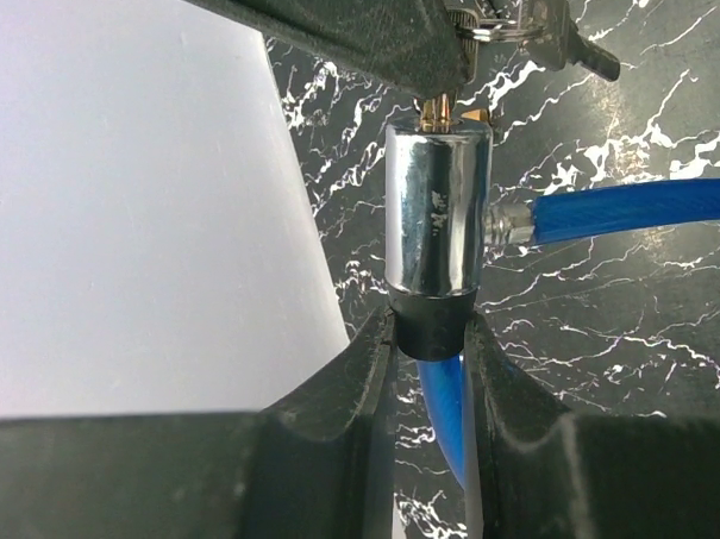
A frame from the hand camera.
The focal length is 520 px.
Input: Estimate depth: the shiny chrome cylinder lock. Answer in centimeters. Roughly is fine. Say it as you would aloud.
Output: Eleven centimetres.
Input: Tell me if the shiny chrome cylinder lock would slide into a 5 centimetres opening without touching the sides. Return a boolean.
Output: True
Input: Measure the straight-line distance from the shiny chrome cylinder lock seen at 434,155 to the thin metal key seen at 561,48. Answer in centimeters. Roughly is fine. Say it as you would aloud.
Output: Four centimetres.
